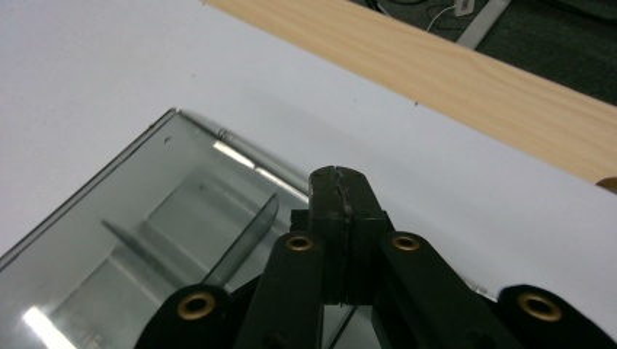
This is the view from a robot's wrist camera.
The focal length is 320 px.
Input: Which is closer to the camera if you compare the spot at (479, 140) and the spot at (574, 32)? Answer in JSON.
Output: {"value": "spot at (479, 140)"}
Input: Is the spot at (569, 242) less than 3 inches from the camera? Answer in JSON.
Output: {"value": false}
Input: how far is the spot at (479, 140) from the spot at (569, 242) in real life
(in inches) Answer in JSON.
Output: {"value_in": 2.8}
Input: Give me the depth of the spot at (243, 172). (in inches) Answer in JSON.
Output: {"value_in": 7.5}
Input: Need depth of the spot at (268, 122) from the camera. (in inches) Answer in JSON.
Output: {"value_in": 8.2}
